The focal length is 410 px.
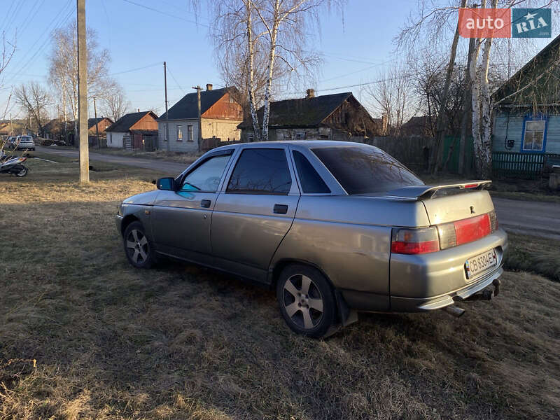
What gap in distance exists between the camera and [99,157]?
32844 millimetres

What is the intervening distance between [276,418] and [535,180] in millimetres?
17750

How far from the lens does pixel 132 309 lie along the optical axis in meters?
3.91

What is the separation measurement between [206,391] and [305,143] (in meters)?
2.19

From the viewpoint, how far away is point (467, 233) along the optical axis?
316 cm

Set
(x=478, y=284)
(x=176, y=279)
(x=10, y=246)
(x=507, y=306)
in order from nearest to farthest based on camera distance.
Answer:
(x=478, y=284) → (x=507, y=306) → (x=176, y=279) → (x=10, y=246)

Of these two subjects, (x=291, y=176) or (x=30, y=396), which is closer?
(x=30, y=396)

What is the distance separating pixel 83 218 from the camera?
8.05m

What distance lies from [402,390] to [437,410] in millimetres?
241

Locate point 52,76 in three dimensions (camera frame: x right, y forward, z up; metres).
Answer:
(-26.37, 47.47, 15.43)

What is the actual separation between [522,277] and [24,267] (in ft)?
19.7

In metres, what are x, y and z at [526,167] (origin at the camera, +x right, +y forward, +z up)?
(10.38, 17.25, 1.78)

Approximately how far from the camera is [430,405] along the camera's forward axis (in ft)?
8.32

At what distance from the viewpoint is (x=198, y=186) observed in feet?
14.7

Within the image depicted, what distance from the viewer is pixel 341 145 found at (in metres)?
3.87

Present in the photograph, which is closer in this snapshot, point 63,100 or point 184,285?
point 184,285

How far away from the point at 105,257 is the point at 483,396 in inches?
188

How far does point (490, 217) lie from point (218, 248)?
8.18ft

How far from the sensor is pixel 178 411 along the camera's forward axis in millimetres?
2439

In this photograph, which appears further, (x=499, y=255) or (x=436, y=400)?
(x=499, y=255)

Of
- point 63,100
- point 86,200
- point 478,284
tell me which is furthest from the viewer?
point 63,100

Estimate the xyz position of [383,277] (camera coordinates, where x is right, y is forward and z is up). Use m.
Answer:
(0.72, 2.87, -0.47)

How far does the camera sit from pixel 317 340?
3.26 meters
